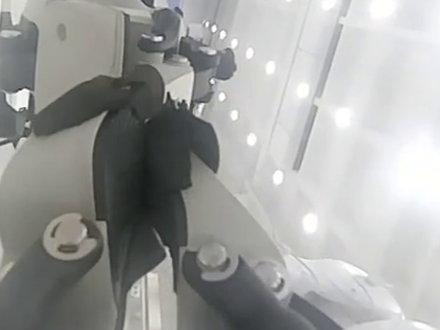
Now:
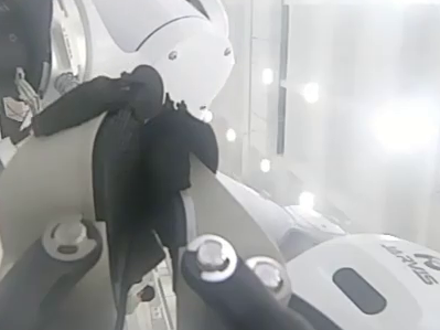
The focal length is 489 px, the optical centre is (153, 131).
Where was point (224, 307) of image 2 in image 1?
on the gripper
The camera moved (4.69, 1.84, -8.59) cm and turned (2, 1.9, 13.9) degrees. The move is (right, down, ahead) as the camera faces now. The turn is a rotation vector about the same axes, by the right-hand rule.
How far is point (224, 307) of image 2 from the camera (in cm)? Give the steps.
Match in image 1: it moves with the camera, so can't triangulate
Estimated depth ≈ 8.4 cm
